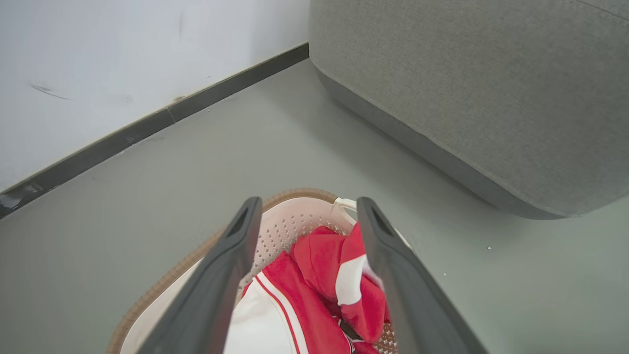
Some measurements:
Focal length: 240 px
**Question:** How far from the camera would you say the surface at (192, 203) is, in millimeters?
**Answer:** Around 481 millimeters.

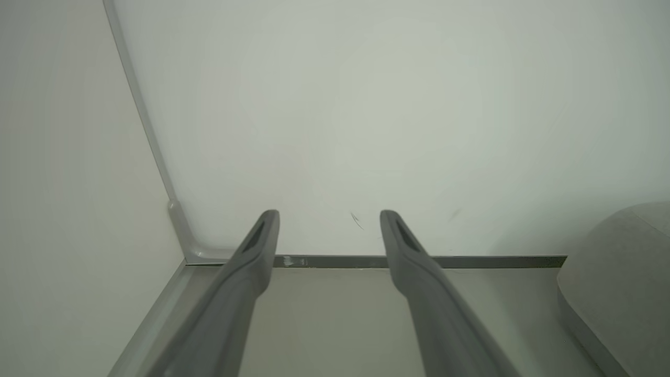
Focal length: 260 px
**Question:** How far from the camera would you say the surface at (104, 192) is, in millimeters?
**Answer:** Around 483 millimeters.

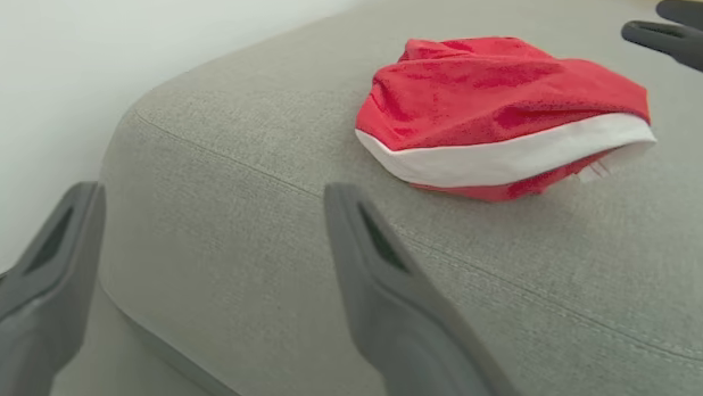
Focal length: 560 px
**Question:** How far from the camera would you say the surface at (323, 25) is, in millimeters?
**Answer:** Around 719 millimeters.

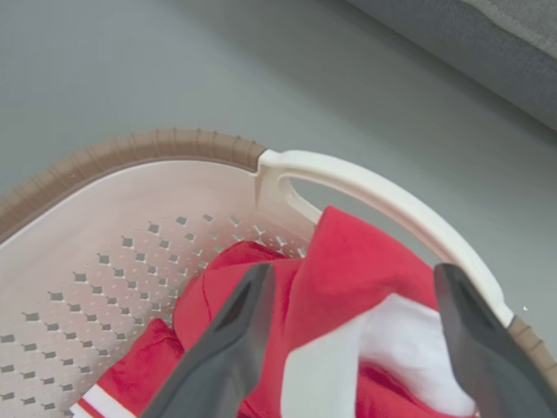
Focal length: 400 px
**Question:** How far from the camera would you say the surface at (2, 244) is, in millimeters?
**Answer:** Around 169 millimeters.

